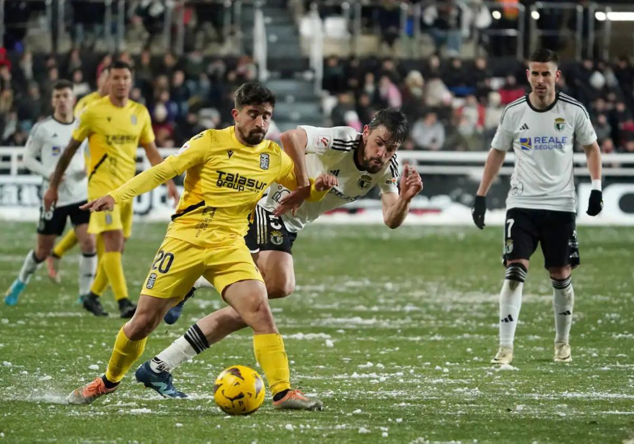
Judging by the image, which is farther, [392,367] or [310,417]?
[392,367]

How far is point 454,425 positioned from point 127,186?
2.22m

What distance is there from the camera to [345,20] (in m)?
54.7

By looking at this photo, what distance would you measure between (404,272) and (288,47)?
979 inches

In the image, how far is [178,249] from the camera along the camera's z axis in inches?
527

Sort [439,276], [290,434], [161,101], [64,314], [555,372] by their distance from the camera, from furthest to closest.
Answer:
[161,101] > [439,276] > [64,314] > [555,372] > [290,434]

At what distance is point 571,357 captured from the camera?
1802 cm

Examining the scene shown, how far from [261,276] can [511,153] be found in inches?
1364

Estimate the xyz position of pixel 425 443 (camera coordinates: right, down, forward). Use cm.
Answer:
(51, 105, 1148)

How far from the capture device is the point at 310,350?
18672mm

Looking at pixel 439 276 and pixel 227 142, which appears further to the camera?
pixel 439 276

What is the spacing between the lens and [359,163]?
15289mm

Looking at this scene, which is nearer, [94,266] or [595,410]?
[595,410]

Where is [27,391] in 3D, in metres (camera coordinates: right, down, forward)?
(-1.75, 1.02, 14.56)

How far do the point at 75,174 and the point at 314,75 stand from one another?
101 ft

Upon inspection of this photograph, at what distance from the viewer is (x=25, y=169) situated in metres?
46.4

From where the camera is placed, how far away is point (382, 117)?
562 inches

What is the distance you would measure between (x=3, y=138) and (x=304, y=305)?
82.5ft

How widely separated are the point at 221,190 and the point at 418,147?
37.3 meters

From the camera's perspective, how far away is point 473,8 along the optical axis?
181ft

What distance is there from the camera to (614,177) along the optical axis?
4744 centimetres

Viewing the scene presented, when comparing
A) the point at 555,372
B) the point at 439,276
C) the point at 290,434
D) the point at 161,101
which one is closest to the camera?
the point at 290,434

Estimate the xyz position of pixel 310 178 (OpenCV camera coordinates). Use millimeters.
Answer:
(-40, -263, 14742)
